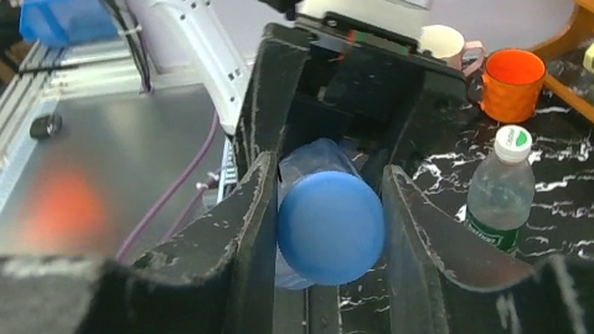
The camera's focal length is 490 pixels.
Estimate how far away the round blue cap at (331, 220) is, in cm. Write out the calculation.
Physical size: about 3.1 cm
Edges: (331, 171), (331, 284)
Apparent size = 284 - 171 = 113 px
Distance from the camera = focal length * physical size / apparent size = 490 * 3.1 / 113 = 13.4 cm
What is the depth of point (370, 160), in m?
0.27
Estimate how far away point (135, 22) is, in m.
0.84
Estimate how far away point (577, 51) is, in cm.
86.1
